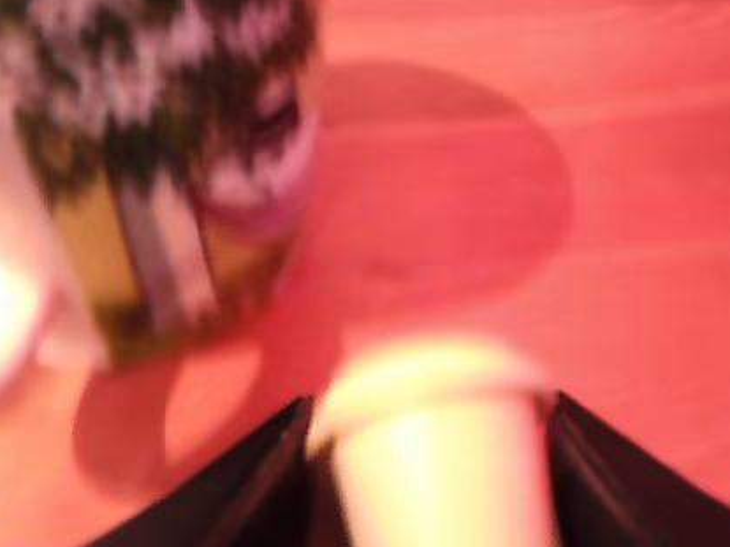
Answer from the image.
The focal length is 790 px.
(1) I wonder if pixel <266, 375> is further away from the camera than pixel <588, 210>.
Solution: no
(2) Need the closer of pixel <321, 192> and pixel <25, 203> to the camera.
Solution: pixel <25, 203>
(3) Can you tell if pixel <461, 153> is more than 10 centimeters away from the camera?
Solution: yes
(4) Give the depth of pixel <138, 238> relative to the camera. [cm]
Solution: 11.4
